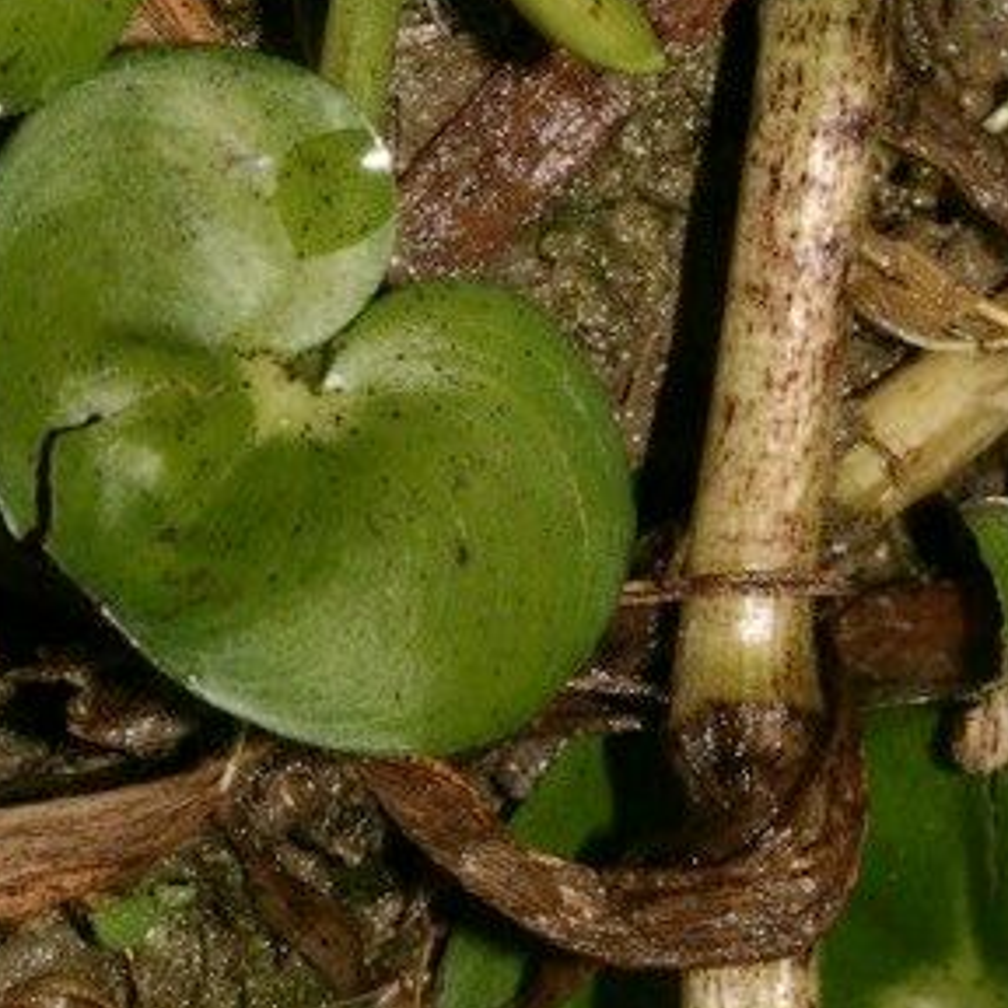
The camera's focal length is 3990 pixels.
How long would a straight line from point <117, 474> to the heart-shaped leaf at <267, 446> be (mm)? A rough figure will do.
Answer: 10 mm
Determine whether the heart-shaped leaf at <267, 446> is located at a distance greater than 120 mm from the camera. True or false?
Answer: true
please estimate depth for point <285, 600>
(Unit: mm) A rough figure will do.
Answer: 203 mm
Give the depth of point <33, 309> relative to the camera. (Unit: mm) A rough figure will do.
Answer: 202 mm
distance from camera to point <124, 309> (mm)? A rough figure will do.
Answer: 202 mm
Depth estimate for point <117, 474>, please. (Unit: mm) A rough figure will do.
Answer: 199 mm
